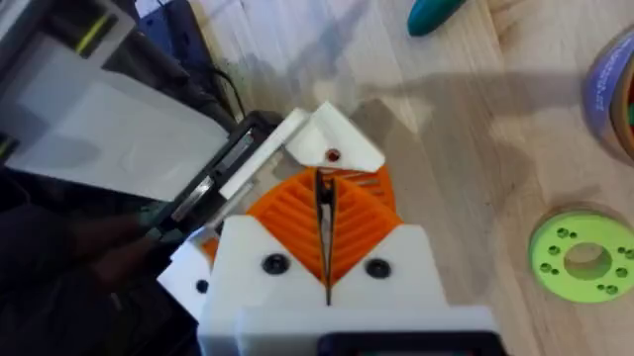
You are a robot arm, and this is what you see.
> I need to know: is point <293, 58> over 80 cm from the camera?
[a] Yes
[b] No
b
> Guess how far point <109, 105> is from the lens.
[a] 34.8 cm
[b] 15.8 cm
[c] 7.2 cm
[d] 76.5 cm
b
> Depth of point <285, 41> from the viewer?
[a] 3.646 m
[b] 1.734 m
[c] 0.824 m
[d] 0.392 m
d
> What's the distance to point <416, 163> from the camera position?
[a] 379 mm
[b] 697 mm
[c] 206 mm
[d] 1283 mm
a
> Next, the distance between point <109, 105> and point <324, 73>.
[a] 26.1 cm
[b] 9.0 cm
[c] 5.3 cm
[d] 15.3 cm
a
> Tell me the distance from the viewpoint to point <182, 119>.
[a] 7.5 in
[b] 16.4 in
a
